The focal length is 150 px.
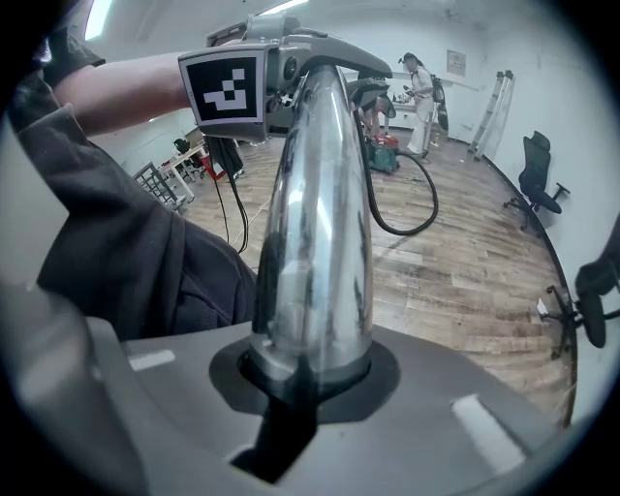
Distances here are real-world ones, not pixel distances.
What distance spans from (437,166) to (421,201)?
1108mm

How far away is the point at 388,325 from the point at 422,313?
0.723ft

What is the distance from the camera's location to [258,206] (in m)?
1.596

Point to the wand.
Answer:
(315, 232)

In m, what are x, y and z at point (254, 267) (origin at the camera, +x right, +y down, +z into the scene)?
(-0.423, 0.204, 1.078)

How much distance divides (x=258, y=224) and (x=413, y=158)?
1.885m

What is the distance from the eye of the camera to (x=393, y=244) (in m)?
0.983

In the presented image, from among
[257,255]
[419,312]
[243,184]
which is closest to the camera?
[419,312]

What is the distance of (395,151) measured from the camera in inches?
54.41

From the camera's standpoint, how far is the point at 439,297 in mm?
683

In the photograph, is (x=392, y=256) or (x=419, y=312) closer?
(x=419, y=312)

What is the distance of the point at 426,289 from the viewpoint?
73.7 centimetres

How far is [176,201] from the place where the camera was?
6.822ft

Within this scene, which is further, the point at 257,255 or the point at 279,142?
the point at 279,142

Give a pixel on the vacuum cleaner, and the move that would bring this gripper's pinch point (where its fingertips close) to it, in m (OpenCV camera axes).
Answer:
(387, 156), offset (0.915, -1.033, 1.323)

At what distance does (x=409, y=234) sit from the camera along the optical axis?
3.285ft

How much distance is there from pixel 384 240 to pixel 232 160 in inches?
100.73

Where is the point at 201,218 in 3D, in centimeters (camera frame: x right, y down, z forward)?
(-149.0, -31.6, 173.8)

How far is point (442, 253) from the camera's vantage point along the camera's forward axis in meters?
0.848
